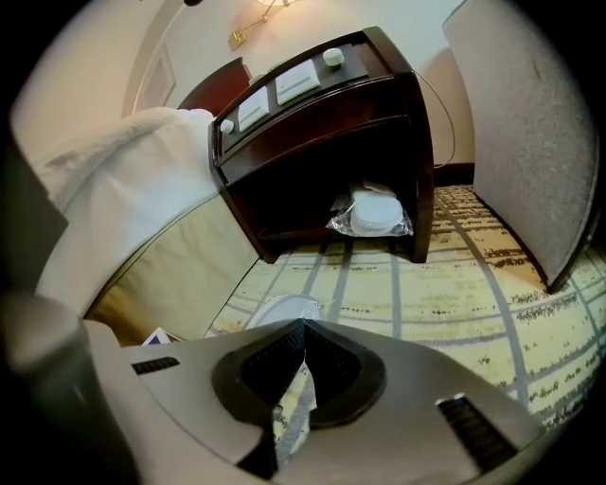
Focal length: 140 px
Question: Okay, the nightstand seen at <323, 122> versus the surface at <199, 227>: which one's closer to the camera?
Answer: The nightstand seen at <323, 122>.

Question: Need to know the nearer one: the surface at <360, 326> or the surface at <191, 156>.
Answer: The surface at <360, 326>.

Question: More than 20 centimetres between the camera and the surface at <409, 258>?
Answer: Yes.

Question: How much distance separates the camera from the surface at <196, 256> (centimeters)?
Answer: Approximately 33.8 centimetres.

